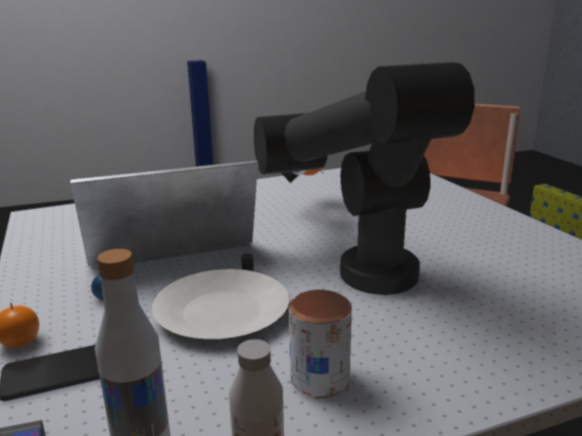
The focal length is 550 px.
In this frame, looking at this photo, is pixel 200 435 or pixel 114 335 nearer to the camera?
pixel 114 335

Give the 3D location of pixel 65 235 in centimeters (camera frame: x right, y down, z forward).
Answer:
(-47.2, 3.6, 112.7)

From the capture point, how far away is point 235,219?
3.315 ft

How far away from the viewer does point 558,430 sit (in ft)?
5.788

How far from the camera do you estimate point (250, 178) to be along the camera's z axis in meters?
0.956

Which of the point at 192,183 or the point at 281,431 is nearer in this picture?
the point at 281,431

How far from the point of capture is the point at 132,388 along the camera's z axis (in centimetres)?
50.7

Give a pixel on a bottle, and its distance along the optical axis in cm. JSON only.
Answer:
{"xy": [129, 357], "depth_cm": 49.6}

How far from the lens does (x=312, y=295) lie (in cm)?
66.1

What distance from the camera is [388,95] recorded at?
70.3 cm

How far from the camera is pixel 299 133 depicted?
88.8 cm

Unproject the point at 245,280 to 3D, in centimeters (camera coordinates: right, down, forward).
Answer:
(-7.5, 10.4, 90.2)

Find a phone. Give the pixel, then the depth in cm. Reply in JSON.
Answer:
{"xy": [48, 372], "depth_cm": 68.8}

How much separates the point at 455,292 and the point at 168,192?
500mm

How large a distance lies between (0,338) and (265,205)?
67.4 centimetres

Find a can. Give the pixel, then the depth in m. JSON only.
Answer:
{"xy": [320, 342], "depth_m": 0.620}

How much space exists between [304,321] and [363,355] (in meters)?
0.156

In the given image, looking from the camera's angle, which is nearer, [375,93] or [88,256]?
[375,93]

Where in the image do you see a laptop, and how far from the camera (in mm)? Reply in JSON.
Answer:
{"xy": [167, 211], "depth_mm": 948}

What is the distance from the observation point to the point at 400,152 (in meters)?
0.770

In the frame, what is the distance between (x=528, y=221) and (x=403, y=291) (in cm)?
43.3
